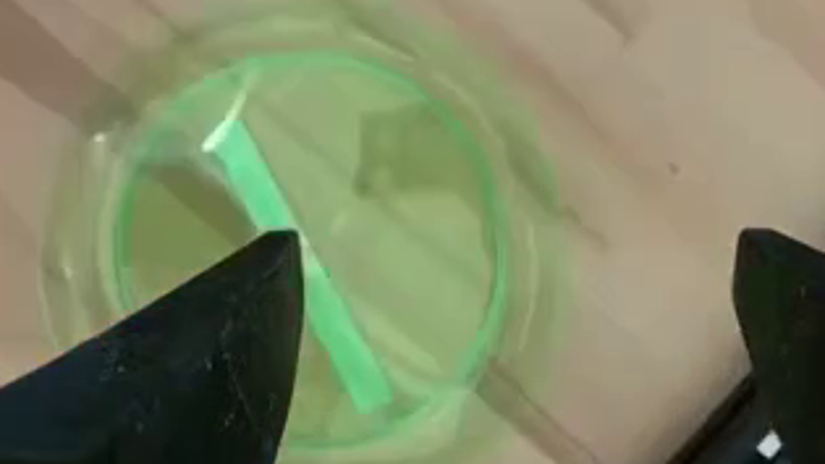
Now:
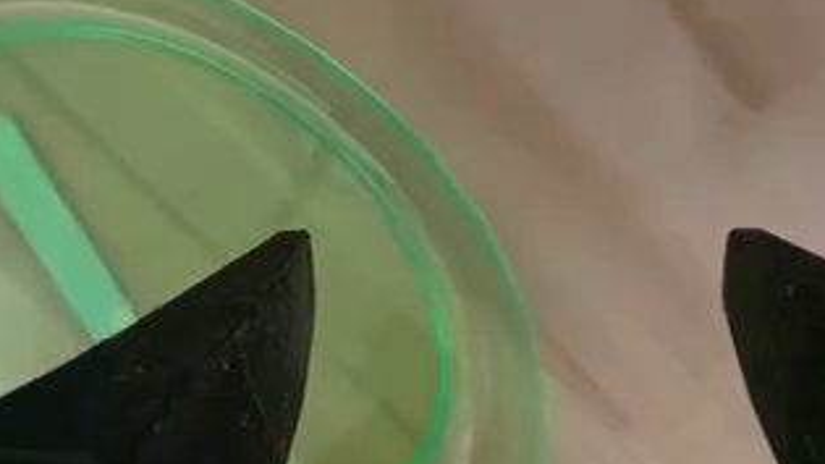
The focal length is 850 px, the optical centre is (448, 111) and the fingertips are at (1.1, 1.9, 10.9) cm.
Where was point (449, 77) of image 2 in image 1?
[485, 50]
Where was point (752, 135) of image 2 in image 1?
[633, 53]
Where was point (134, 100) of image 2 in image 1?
[318, 99]
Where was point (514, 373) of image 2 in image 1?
[542, 228]
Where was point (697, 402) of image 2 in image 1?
[650, 223]
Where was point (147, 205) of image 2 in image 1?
[321, 166]
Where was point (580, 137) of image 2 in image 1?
[553, 72]
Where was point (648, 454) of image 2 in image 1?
[624, 266]
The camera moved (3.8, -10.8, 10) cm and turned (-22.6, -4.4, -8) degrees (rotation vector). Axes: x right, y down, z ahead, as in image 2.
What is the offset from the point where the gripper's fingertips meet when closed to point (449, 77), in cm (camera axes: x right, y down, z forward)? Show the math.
Match in image 1: (485, 50)
Lens distortion: small
Corrected for the turn = (485, 50) rotated by (22.6, 4.4, 8) degrees = (594, -306)
Shift in y = -306 - 77 = -383 px
Pixels from centre = -306 - 111 = -417 px
Depth = (focal length * move down - pixels from centre * move ahead) / shift = (850 * (-10.8) - (-417) * 10) / (-383) = (-9180 - (-4170)) / (-383) = -5010 / (-383) = 13.1 cm
Right of the camera = (x - centre x) * depth / focal length = (449 - 448) * 13.1 / 850 = 0.0 cm
Down from the camera = (y - centre y) * depth / focal length = (77 - 111) * 13.1 / 850 = -0.5 cm
From the fingertips = (right, down, depth) - fingertips = (0.0, -0.5, 13.1) - (1.1, 1.9, 10.9) = (-1.1, -2.4, 2.2) cm
Would the fingertips close on that exact spot? no
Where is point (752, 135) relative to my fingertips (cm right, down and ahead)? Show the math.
Match in image 1: (633, 53)
Lens distortion: small
Corrected for the turn = (633, 53) rotated by (22.6, 4.4, 8) degrees = (760, -280)
Shift in y = -280 - 135 = -415 px
Pixels from centre = -280 - 111 = -391 px
Depth = (focal length * move down - pixels from centre * move ahead) / shift = (850 * (-10.8) - (-391) * 10) / (-415) = (-9180 - (-3910)) / (-415) = -5270 / (-415) = 12.7 cm
Right of the camera = (x - centre x) * depth / focal length = (752 - 448) * 12.7 / 850 = 4.5 cm
Down from the camera = (y - centre y) * depth / focal length = (135 - 111) * 12.7 / 850 = 0.4 cm
From the fingertips = (right, down, depth) - fingertips = (4.5, 0.4, 12.7) - (1.1, 1.9, 10.9) = (3.4, -1.5, 1.8) cm
Would the fingertips close on that exact spot? no
